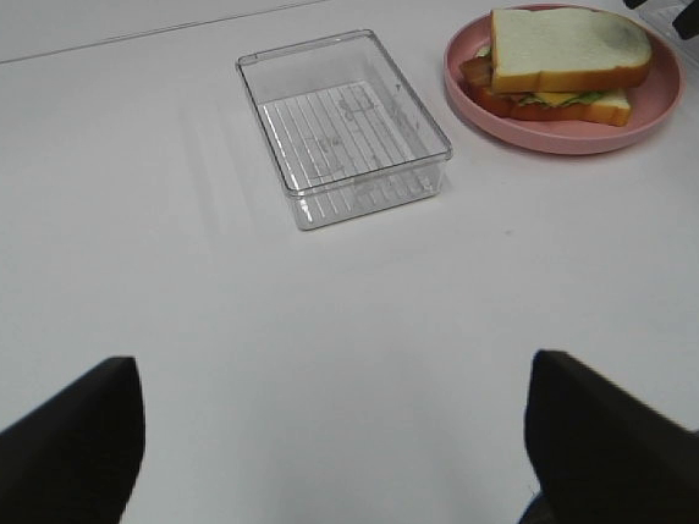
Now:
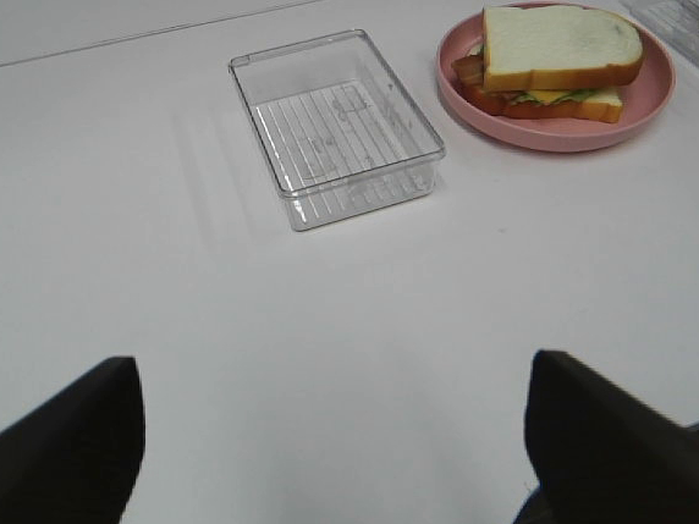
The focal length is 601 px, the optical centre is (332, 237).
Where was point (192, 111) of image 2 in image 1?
[199, 109]
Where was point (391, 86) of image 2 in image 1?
[399, 86]
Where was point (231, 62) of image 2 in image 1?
[239, 61]
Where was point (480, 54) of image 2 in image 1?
[488, 55]
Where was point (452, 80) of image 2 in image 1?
[460, 81]
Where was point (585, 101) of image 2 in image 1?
[594, 104]
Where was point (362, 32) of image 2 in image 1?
[370, 32]
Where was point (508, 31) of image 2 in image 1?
[517, 33]
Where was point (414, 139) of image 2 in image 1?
[421, 140]
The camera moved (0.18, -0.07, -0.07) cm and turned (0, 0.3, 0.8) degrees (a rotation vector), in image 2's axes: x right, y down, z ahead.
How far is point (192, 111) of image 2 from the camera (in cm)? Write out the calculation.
Match in image 1: (199, 109)
Lens distortion: small
Corrected for the turn = (199, 109) rotated by (0, -0.3, -0.8) degrees = (194, 111)
Shift in x = 194 - 192 = 2 px, too small to triangulate
Depth by eye ≈ 58.3 cm
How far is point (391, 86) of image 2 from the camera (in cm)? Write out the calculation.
Match in image 1: (399, 86)
Lens distortion: small
Corrected for the turn = (399, 86) rotated by (0, -0.3, -0.8) degrees = (394, 85)
Shift in x = 394 - 391 = 3 px, too small to triangulate
Depth by eye ≈ 52.4 cm
